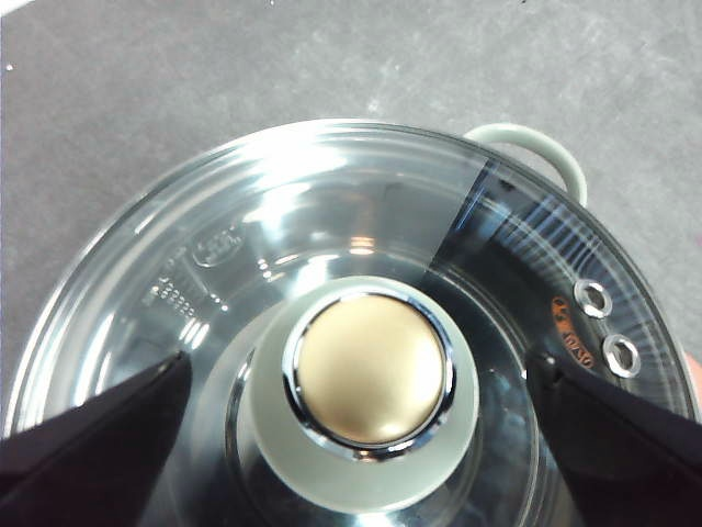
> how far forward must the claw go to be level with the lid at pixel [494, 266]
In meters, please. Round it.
For the fingertips to be even with the lid at pixel [494, 266], the arm must advance 0.11 meters.
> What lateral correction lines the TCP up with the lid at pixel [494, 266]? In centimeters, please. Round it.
Lining my fingers up with the lid at pixel [494, 266] takes a sideways move of 7 centimeters right.
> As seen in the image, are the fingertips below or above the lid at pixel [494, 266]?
The fingertips appear below the lid at pixel [494, 266] in the image.
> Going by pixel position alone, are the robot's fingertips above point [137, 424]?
Yes.
